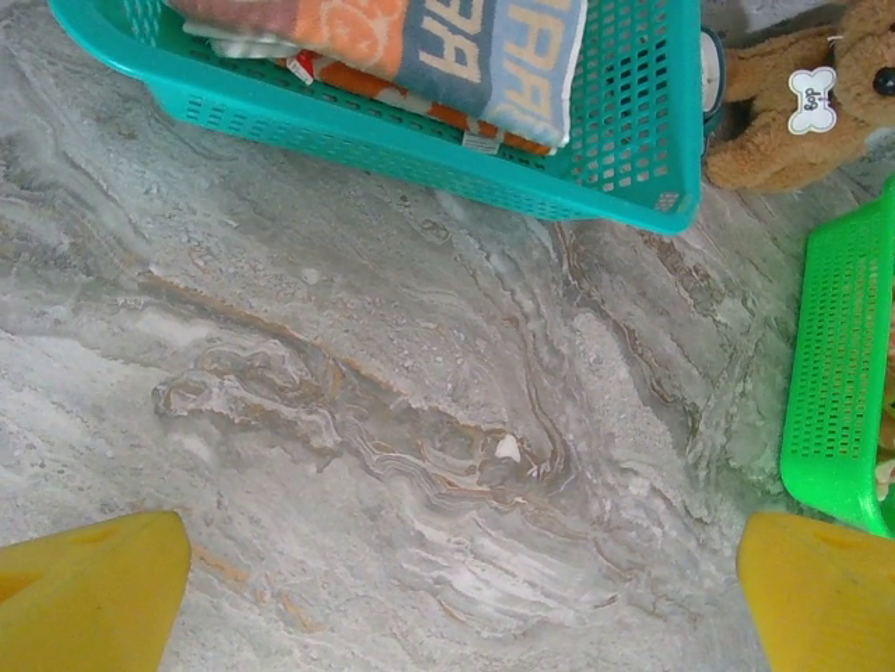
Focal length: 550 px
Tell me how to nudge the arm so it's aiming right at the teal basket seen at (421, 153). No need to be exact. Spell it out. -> Left by two centimetres, up by four centimetres
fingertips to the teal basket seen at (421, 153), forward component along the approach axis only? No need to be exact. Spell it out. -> Twenty centimetres
